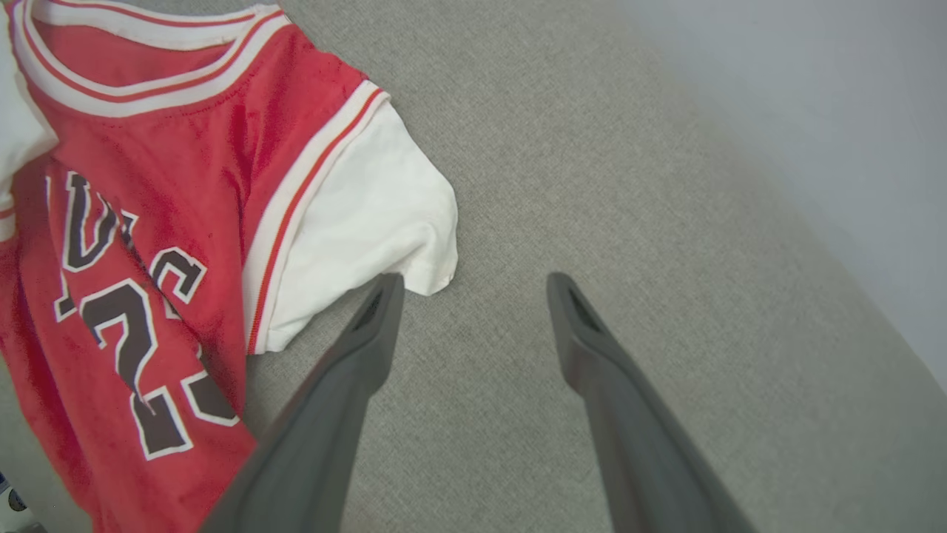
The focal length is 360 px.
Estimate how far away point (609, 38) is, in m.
0.265
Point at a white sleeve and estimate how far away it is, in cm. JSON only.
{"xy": [379, 219], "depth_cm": 19.9}
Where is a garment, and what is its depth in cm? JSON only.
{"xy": [234, 187], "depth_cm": 18.4}
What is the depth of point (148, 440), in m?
0.156
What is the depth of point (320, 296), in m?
0.179
